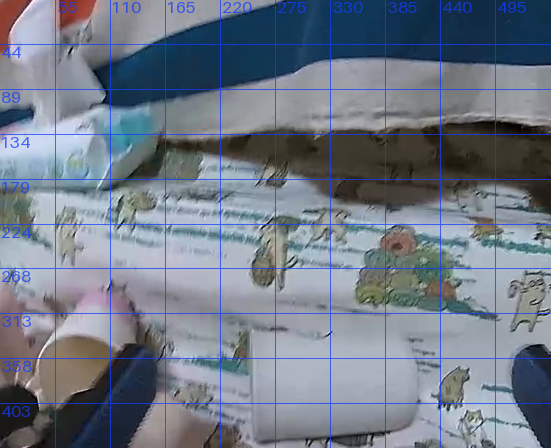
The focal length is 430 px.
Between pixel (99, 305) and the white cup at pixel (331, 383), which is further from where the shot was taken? Pixel (99, 305)
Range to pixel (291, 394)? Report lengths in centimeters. 25.2 cm
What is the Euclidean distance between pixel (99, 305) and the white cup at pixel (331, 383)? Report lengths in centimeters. 20.4 cm
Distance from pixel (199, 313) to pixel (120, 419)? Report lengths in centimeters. 26.5 cm
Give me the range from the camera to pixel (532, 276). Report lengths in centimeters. 27.4 cm
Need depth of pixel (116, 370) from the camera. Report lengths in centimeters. 9.9 cm
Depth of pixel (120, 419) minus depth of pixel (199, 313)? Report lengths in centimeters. -26.2 cm
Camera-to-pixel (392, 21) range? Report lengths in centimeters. 24.5 cm
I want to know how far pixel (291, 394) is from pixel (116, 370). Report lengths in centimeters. 17.4 cm
